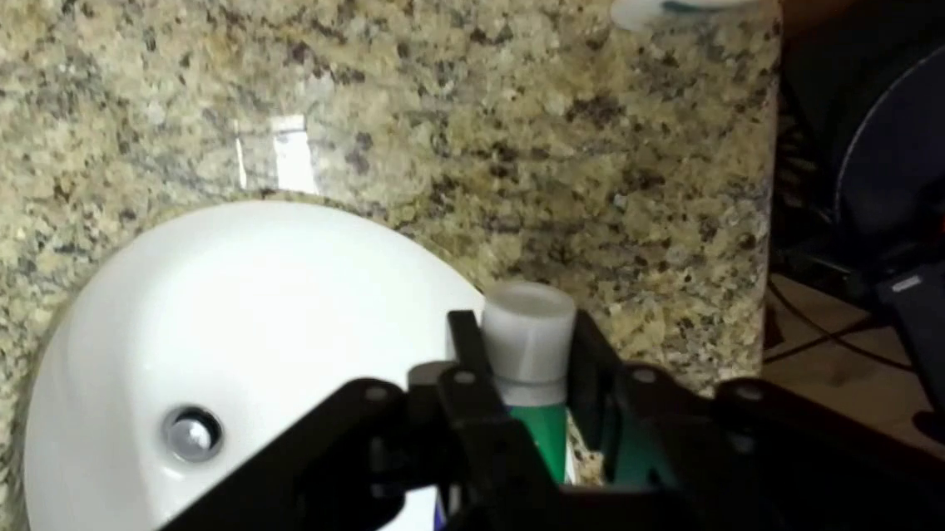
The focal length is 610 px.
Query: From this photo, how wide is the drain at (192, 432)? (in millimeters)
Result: about 34 millimeters
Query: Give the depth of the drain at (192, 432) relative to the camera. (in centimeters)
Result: about 34.4 centimeters
